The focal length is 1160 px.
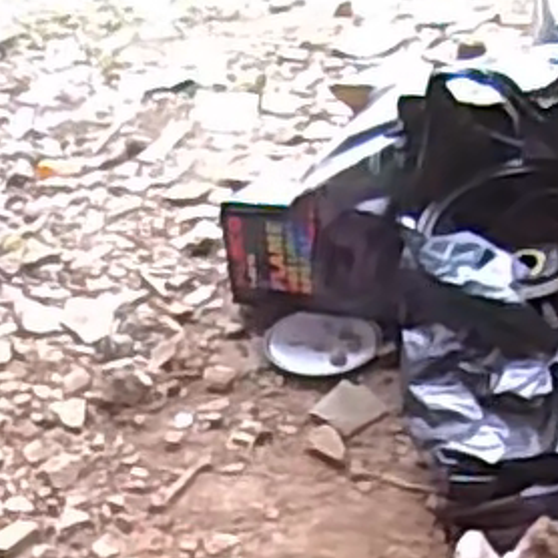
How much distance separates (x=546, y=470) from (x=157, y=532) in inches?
15.78

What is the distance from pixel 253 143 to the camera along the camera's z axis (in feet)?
6.115

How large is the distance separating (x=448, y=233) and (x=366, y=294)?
0.210 metres

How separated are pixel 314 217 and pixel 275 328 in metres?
0.143

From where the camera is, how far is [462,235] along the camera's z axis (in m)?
1.234

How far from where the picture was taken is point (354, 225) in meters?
1.409

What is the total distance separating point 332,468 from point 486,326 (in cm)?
22.2

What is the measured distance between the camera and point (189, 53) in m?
2.249

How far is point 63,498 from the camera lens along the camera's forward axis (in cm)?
121.6

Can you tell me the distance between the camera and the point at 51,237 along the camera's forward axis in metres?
1.683

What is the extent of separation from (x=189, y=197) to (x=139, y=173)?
132mm

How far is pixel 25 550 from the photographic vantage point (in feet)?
3.775

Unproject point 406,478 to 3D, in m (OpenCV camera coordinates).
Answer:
(0.131, 0.207, 1.210)

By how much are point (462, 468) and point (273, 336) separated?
40.6cm

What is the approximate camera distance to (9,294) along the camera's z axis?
1544mm

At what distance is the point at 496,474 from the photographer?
3.381ft

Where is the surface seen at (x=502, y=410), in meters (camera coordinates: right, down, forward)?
(0.209, 0.124, 1.107)

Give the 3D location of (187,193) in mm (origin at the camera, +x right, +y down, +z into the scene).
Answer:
(-141, -131, 1770)
